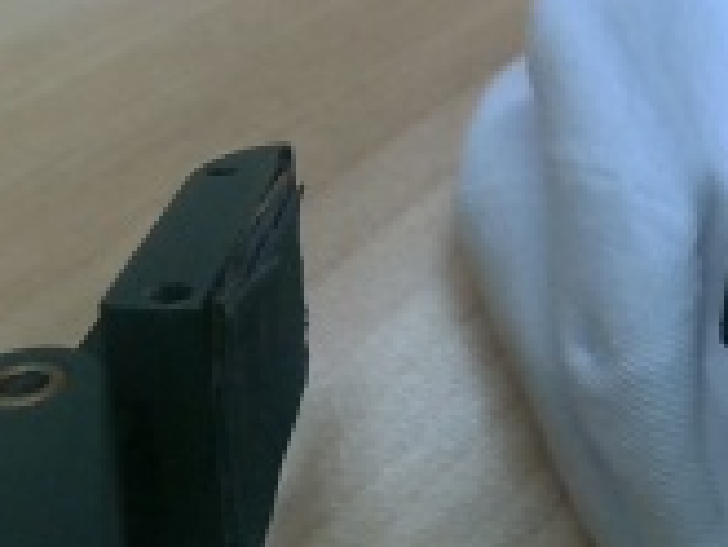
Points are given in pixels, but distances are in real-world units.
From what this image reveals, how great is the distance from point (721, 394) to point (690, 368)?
0.015 meters

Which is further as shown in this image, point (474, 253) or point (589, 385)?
point (474, 253)

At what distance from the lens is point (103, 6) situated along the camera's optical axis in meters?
0.165

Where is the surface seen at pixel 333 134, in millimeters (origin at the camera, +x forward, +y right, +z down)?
(153, -4, -22)

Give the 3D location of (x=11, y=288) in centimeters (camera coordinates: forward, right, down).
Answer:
(14.4, -5.0, 0.2)

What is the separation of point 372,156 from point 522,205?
37mm

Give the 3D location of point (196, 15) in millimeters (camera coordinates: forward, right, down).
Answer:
(164, -28, -44)

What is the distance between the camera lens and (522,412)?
13.3 centimetres

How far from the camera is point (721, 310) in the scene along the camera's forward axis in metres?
0.116

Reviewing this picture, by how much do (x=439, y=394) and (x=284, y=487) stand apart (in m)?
0.024

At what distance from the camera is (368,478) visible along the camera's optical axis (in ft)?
0.426

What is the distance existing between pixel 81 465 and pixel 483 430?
0.241ft

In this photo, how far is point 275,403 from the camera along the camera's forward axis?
0.314 ft

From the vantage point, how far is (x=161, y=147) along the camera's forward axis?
0.153 metres

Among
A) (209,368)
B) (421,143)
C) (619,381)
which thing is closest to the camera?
(209,368)

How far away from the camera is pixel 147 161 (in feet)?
0.498

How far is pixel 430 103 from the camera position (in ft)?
0.506

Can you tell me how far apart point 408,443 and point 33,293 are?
0.192 ft

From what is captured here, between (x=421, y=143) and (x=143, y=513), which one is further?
(x=421, y=143)

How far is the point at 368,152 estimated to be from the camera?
151 millimetres

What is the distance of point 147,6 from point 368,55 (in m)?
0.039

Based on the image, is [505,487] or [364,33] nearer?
[505,487]

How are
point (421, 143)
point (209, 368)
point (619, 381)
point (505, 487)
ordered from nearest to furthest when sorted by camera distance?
1. point (209, 368)
2. point (619, 381)
3. point (505, 487)
4. point (421, 143)
